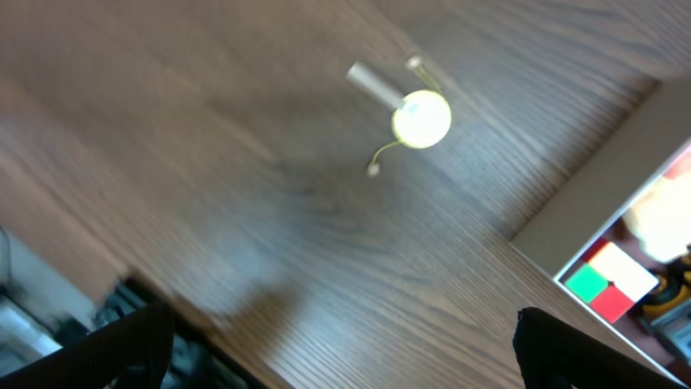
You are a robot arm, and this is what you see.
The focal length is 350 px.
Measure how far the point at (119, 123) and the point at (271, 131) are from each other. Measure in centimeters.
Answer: 16.3 cm.
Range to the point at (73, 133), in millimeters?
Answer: 367 mm.
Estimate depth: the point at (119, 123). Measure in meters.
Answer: 0.359 m.
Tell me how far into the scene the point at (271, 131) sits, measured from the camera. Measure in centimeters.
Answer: 34.2 cm.
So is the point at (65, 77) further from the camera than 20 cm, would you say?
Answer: Yes.
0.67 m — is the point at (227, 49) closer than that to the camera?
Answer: Yes.
